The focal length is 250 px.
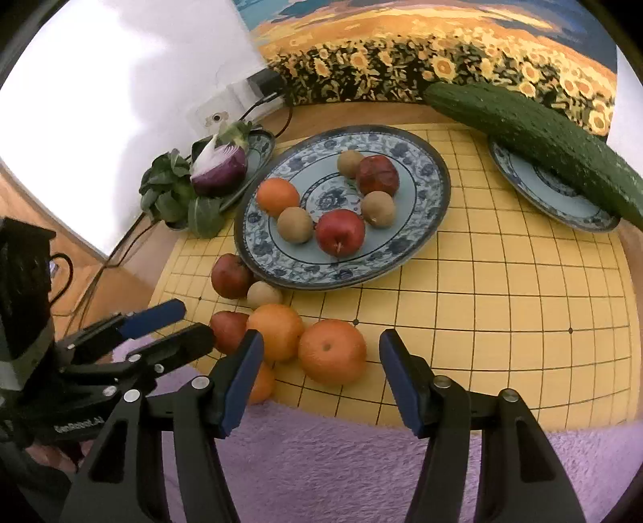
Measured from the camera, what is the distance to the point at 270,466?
10.8 centimetres

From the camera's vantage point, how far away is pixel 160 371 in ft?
0.32

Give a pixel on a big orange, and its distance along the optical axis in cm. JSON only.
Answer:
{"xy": [331, 350], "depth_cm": 11.1}

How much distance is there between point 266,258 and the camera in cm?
18.1

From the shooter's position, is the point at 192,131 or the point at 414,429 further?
the point at 192,131

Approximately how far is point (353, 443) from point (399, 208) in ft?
0.50

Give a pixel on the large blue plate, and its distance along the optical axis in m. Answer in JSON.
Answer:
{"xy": [425, 161], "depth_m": 0.172}

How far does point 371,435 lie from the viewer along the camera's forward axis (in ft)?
0.34

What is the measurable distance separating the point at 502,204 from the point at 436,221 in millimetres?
69

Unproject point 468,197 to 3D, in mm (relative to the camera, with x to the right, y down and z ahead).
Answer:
(111, -54, 159)

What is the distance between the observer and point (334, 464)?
0.10 meters

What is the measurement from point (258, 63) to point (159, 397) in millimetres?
460

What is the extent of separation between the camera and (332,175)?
0.21 metres

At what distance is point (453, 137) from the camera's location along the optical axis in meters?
0.20

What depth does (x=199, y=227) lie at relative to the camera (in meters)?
0.23

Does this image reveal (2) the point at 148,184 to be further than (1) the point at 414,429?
Yes

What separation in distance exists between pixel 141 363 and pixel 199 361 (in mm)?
86

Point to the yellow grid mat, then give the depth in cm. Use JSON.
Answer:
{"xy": [502, 305], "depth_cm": 11.7}

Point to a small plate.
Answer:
(563,208)

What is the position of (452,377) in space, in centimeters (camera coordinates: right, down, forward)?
(7.0, 5.8, 11.1)

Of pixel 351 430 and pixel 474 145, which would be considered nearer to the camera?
pixel 351 430
